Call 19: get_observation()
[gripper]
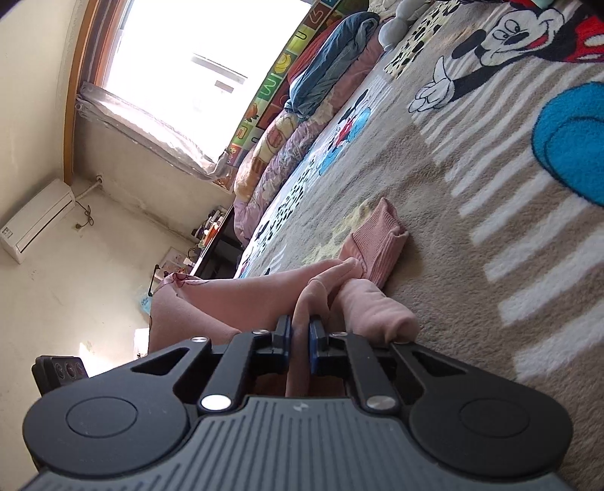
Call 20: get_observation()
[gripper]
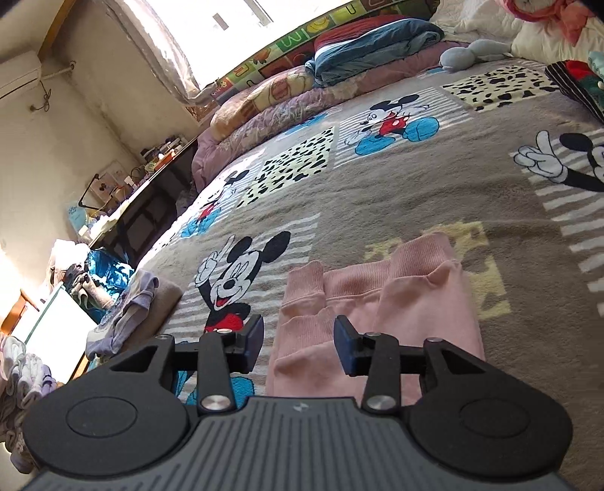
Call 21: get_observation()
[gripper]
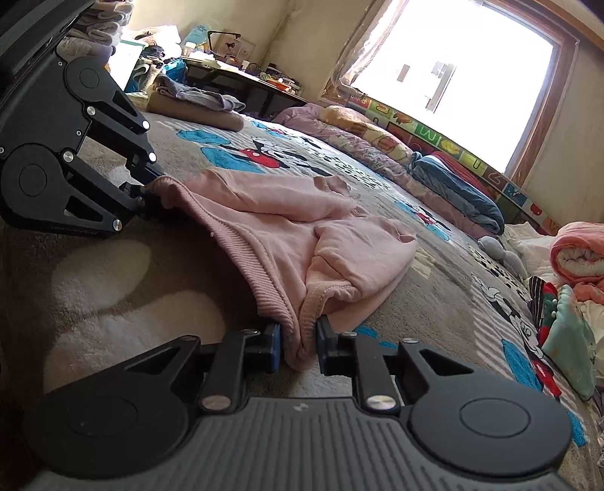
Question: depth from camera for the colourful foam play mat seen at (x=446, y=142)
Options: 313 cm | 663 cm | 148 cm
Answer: 148 cm

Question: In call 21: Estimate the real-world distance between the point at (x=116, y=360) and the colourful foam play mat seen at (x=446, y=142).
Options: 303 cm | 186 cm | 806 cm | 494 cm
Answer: 186 cm

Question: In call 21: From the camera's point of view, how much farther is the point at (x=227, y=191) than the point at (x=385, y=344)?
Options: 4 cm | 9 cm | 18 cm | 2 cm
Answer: 4 cm

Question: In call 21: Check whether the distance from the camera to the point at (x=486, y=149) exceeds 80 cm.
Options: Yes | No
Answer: Yes

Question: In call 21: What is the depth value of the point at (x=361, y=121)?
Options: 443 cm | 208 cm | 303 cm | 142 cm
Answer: 142 cm

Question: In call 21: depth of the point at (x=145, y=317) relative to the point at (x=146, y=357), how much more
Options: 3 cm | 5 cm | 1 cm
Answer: 5 cm

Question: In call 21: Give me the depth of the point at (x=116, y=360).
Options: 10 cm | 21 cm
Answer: 10 cm

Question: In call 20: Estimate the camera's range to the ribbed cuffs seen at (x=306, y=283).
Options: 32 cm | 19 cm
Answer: 32 cm

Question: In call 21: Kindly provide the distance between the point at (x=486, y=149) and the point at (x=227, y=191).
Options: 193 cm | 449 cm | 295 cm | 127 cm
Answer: 193 cm

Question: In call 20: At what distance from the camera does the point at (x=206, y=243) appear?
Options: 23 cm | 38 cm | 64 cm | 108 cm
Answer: 64 cm

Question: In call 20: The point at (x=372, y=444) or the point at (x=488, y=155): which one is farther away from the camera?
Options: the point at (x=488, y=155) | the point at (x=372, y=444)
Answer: the point at (x=488, y=155)

